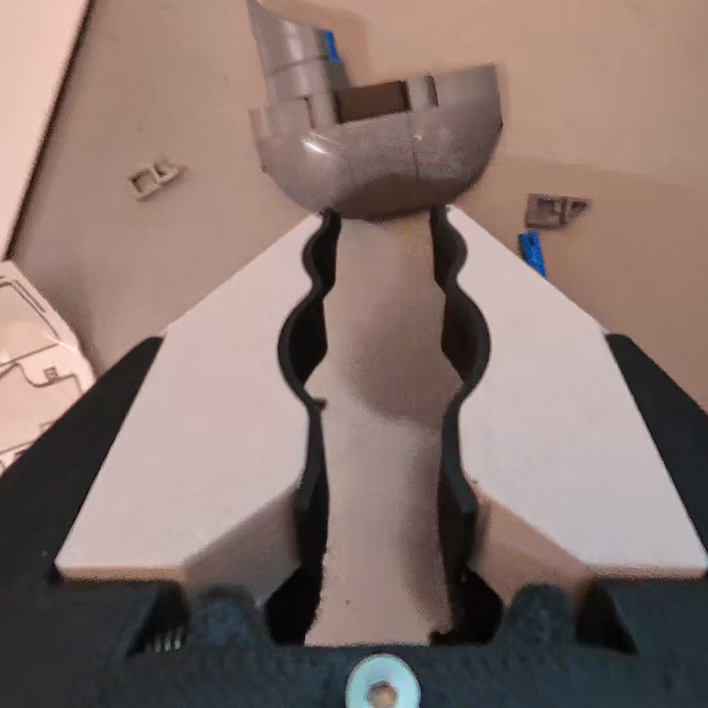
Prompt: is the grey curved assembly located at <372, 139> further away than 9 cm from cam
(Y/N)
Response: Y

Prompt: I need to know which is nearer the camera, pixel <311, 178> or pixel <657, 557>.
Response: pixel <657, 557>

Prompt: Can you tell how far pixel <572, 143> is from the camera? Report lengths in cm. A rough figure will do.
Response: 15

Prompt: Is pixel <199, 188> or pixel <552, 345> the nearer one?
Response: pixel <552, 345>

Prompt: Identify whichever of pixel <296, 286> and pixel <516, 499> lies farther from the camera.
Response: pixel <296, 286>

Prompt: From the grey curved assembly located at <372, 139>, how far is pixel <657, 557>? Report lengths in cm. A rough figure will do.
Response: 11

